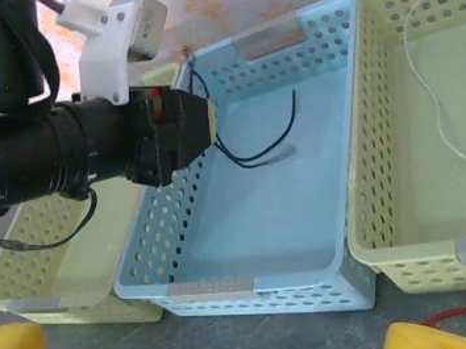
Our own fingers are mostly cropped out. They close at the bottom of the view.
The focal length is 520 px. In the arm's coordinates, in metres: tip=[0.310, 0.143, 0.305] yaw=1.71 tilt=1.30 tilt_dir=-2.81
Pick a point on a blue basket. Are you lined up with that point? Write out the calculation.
Blue basket: pixel (232, 240)
Going straight down, the gripper lands: below the picture
Gap right in the picture ≈ -0.170 m
Gap up in the picture ≈ 0.254 m
Picture right, in the arm's axes = (cos(yaw), sin(yaw)) = (cos(1.71), sin(1.71)) = (-0.139, 0.990)
Picture up, in the arm's axes = (-sin(yaw), cos(yaw)) = (-0.990, -0.139)
Move = gap right * picture right + gap up * picture up = -0.170 * (-0.139, 0.990) + 0.254 * (-0.990, -0.139) = (-0.228, -0.204) m
Target = tip + move = (0.310, 0.143) + (-0.228, -0.204) = (0.082, -0.061) m
Distance to move = sqrt((-0.228)^2 + (-0.204)^2) = 0.306 m
Lined up (within 0.02 m)? 0.306 >= 0.02, so no
